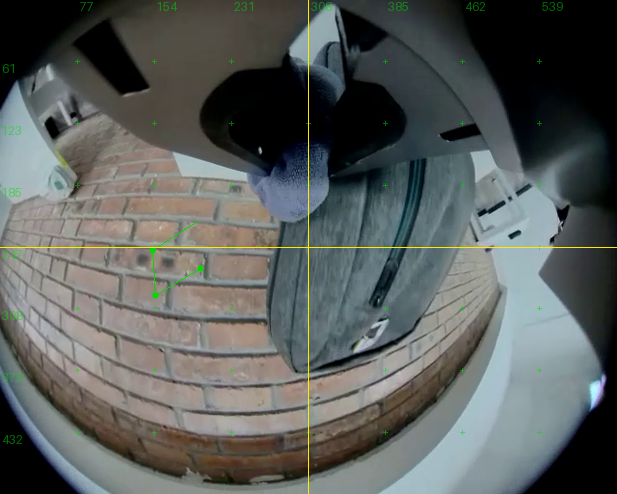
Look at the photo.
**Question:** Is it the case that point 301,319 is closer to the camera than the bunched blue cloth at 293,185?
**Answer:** Nope.

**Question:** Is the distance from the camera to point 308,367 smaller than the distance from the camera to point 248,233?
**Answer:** Yep.

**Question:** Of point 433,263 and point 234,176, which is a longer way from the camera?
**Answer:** Point 234,176.

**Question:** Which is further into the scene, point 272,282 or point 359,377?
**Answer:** Point 359,377.

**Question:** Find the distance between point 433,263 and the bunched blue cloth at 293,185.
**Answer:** About 174mm.

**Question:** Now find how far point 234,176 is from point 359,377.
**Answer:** About 527mm.

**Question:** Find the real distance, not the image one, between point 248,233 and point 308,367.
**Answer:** About 244mm.

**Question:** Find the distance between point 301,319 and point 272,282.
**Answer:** About 46mm.

